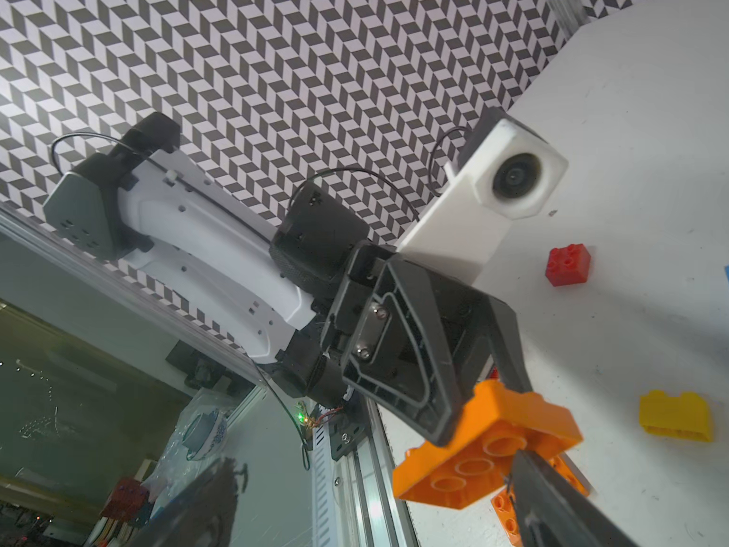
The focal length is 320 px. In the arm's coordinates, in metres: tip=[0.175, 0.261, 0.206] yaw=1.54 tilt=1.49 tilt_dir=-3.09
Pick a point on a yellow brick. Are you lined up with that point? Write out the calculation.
Yellow brick: pixel (676, 415)
Going straight down, the gripper lands at: (419, 499)
Offset right in the picture ≈ 0.087 m
Offset up in the picture ≈ 0.069 m
Picture right, in the arm's axes = (cos(yaw), sin(yaw)) = (cos(1.54), sin(1.54)) = (0.031, 1.000)
Picture up, in the arm's axes = (-sin(yaw), cos(yaw)) = (-1.000, 0.031)
Move = offset right × picture right + offset up × picture up = 0.087 × (0.031, 1.000) + 0.069 × (-1.000, 0.031) = (-0.066, 0.089) m
Target = tip + move = (0.175, 0.261) + (-0.066, 0.089) = (0.109, 0.350) m
Length of the move = √((-0.066)² + 0.089²) = 0.111 m
Lined up (within 0.02 m)? 0.111 ≥ 0.02, so no
